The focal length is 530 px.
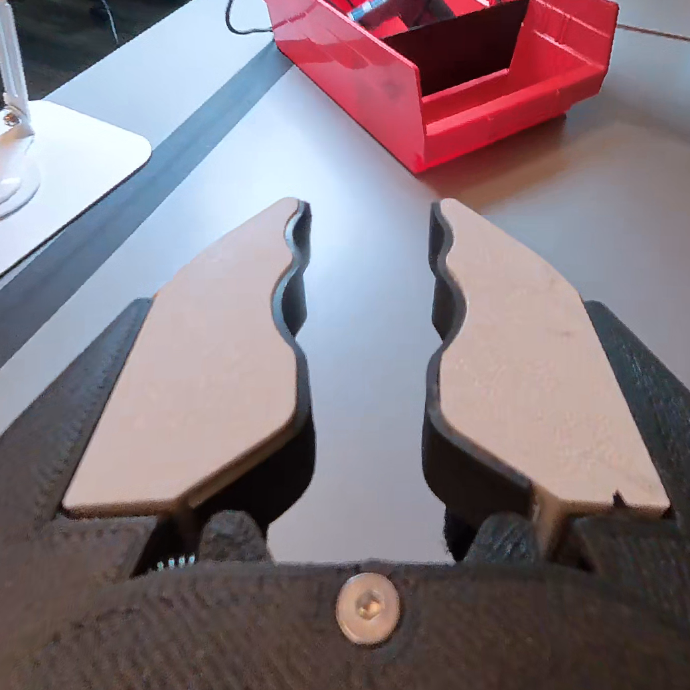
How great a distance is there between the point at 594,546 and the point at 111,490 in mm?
56

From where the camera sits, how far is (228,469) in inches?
2.80

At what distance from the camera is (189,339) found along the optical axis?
88mm

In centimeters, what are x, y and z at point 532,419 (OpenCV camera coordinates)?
(2.6, 0.9, 7.5)

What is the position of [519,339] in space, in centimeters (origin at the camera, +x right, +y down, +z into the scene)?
(2.8, -0.2, 8.6)

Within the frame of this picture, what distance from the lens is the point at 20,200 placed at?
41.1cm

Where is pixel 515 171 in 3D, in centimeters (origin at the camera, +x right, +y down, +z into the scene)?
(14.6, -15.1, 43.2)

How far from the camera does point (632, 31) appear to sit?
0.557m

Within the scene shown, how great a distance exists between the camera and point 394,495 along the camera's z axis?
0.300 meters

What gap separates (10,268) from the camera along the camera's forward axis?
38.4 cm

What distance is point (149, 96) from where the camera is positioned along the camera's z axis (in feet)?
1.633

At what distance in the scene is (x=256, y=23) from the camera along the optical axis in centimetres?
57.6

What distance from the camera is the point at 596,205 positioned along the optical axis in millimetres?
408

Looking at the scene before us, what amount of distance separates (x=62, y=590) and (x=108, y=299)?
1.114 ft
